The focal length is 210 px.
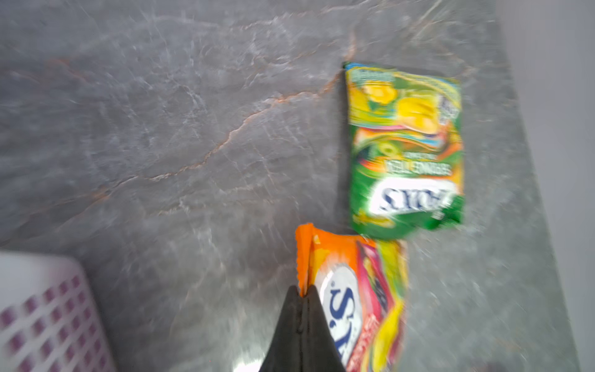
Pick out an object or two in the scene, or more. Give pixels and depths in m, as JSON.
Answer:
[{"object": "grey marbled tabletop", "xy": [161, 128], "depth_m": 0.169}]

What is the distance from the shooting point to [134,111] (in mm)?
165

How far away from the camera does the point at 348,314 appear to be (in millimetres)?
116

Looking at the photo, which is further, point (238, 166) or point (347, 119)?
point (347, 119)

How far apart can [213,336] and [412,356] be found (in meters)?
0.19

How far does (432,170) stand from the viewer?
7.71 inches

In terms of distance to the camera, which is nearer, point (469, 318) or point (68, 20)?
point (68, 20)

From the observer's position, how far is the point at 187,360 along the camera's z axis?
0.532 ft

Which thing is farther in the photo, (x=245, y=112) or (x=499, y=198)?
(x=499, y=198)

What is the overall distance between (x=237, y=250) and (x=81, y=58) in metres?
0.18

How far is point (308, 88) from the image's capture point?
201 mm

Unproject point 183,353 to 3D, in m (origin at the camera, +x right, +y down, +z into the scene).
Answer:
(-0.089, 0.125, 0.162)

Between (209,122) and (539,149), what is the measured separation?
0.39 meters

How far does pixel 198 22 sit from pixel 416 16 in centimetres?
23.3

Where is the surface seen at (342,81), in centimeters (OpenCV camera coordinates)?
(4.5, -9.5, 21.0)

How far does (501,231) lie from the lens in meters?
0.24

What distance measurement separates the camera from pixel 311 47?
0.20 metres

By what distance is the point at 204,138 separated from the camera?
176 millimetres
